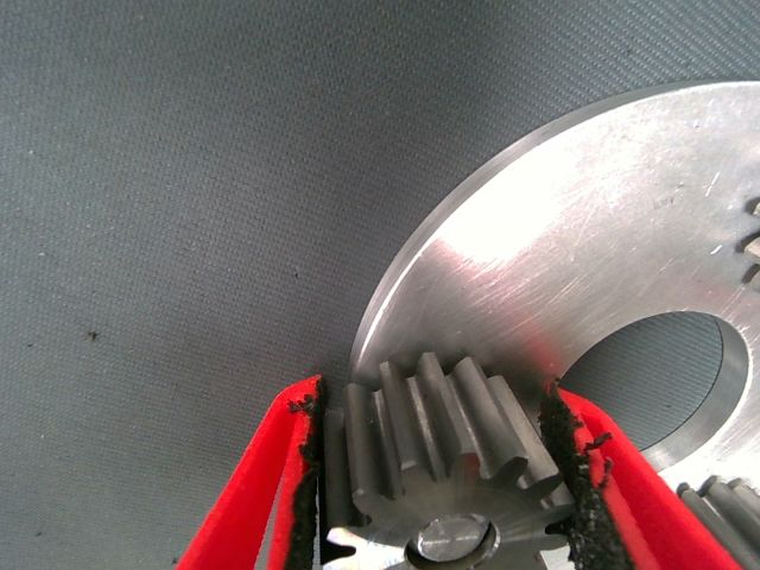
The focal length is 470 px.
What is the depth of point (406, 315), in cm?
8.9
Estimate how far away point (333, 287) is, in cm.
8.7
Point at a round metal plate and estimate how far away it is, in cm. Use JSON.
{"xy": [610, 220], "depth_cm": 8.4}
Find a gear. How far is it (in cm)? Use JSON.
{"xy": [442, 475], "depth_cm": 7.1}
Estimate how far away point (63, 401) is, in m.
0.091
